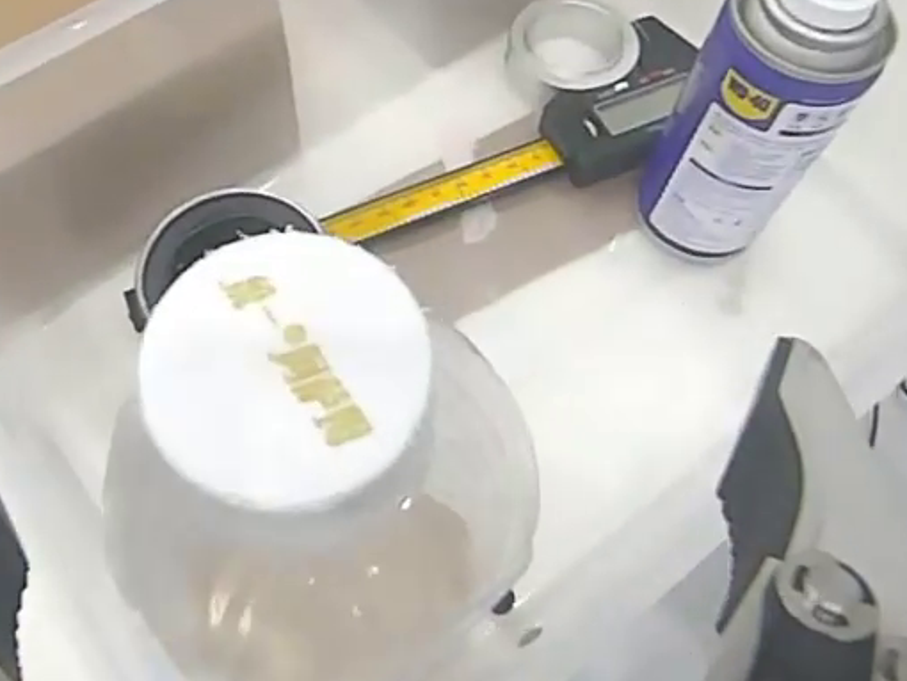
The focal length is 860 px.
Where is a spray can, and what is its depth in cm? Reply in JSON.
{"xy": [804, 36], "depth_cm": 20.5}
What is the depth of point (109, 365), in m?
0.284
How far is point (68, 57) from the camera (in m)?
0.223
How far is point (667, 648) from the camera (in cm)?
23.6
